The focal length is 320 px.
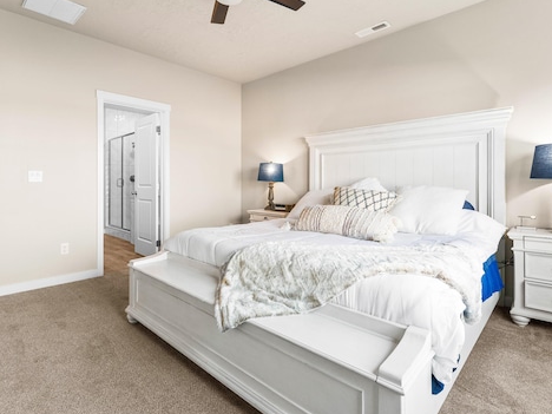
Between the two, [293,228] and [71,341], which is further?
[293,228]

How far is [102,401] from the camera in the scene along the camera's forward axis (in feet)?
5.07

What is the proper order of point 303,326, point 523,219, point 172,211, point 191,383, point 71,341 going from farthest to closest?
point 172,211, point 523,219, point 71,341, point 191,383, point 303,326

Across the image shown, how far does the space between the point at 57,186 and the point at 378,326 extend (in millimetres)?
3336

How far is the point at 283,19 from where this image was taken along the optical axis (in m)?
2.98

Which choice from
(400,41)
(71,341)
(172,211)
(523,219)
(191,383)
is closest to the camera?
(191,383)

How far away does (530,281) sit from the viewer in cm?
239

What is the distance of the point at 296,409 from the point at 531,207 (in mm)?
2533

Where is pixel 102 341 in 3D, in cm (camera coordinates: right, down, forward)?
(-114, 88, 210)

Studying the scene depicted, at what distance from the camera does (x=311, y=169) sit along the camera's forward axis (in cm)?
398

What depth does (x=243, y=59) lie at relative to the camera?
3.93 m

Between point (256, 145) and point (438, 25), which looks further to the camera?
point (256, 145)

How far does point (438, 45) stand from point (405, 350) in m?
3.00

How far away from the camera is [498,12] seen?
8.90 feet

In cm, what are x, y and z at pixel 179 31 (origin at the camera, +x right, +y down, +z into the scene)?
(-101, -184, 320)

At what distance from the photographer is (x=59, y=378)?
171cm

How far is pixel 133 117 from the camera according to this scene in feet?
19.3

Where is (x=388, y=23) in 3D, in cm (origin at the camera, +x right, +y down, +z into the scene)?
(110, -181, 308)

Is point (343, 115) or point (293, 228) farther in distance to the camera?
point (343, 115)

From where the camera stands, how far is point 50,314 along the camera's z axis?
8.21 feet

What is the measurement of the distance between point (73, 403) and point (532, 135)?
3.57m

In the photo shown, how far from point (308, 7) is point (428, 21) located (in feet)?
4.01

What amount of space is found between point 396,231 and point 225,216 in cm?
293
